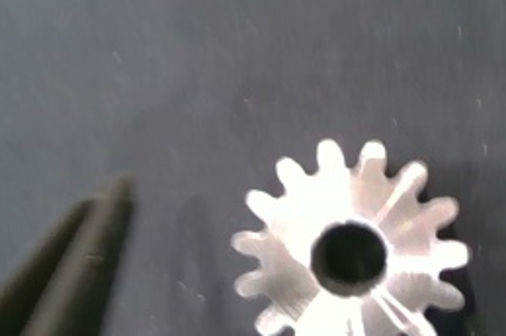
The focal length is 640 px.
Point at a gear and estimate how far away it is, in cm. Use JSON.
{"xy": [335, 266], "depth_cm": 14.6}
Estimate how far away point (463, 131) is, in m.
0.164
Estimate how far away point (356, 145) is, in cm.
16.7
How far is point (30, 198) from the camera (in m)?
0.178
